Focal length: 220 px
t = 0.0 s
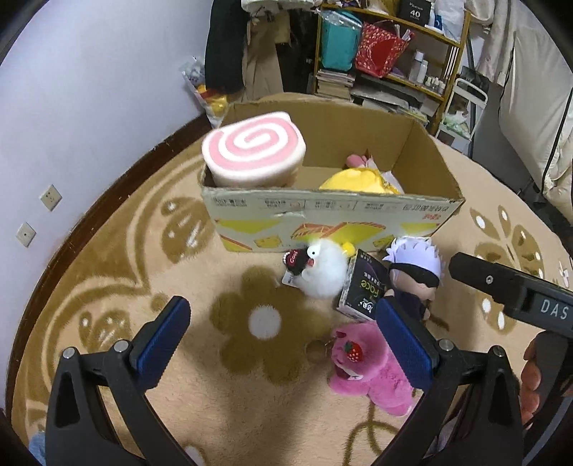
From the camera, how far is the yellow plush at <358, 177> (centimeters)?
23.3
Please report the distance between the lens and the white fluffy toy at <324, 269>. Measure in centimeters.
19.6
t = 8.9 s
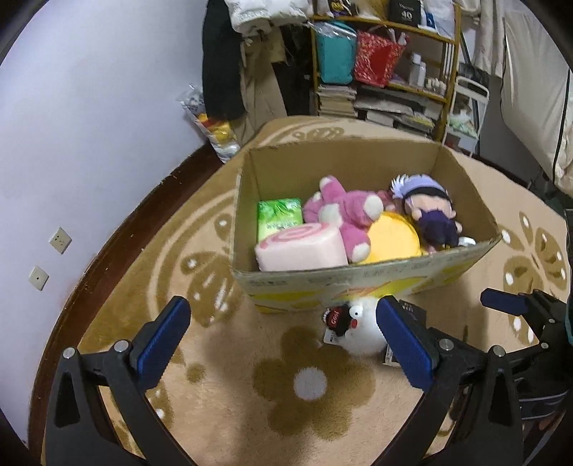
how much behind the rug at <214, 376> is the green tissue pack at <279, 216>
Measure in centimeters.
7.3
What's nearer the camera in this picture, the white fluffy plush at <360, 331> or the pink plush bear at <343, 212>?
white fluffy plush
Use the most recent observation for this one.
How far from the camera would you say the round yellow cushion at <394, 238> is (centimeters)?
20.6
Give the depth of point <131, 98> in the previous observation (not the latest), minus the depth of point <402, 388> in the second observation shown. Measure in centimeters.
51.0
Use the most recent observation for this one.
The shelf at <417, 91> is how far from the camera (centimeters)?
73.0
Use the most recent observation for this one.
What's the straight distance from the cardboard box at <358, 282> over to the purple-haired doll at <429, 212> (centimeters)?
11.9
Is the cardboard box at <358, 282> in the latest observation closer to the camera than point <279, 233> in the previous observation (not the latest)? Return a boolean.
True
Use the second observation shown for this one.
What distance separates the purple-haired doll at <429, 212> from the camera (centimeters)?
19.3
